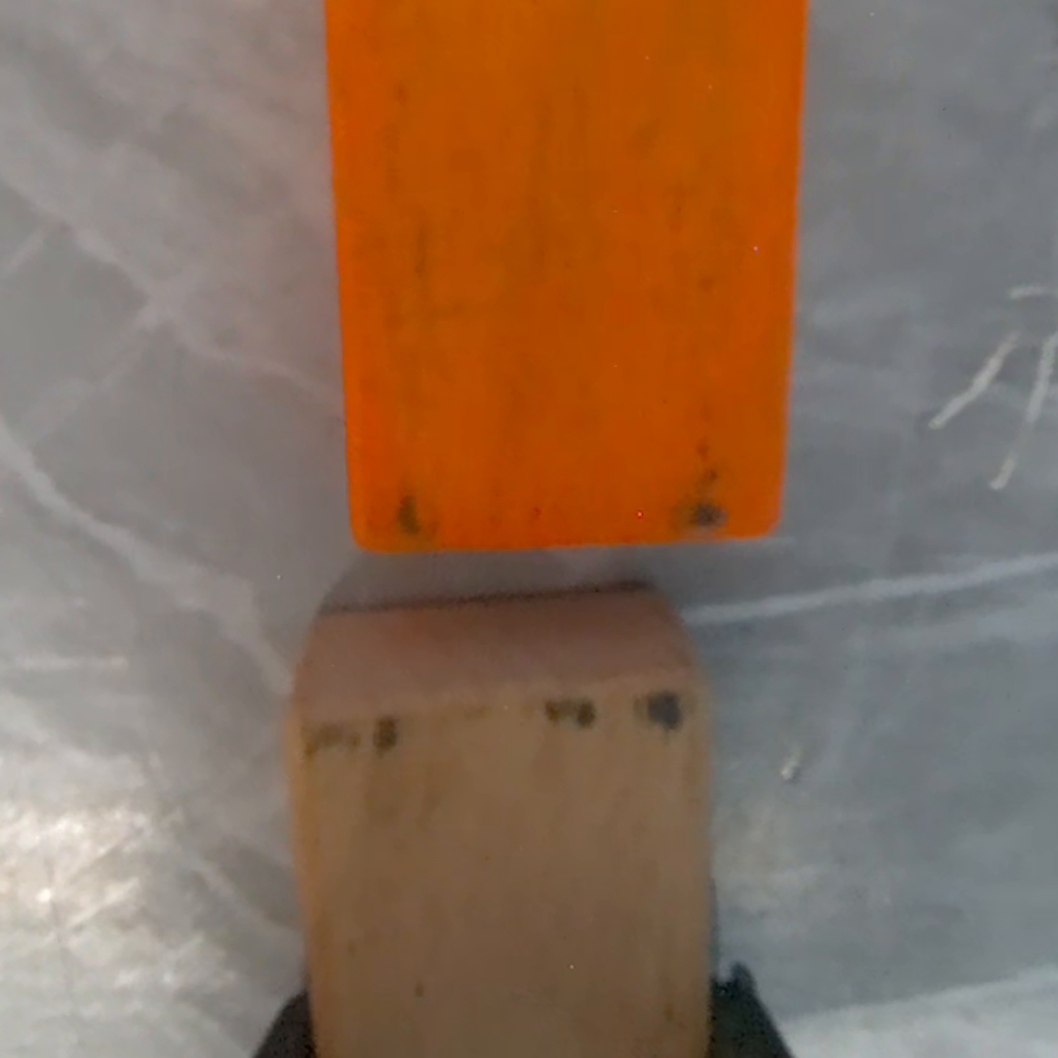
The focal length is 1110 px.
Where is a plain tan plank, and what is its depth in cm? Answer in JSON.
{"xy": [497, 734], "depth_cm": 7.4}
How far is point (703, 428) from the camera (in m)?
0.072
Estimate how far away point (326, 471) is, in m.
0.086
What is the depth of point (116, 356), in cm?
8.3
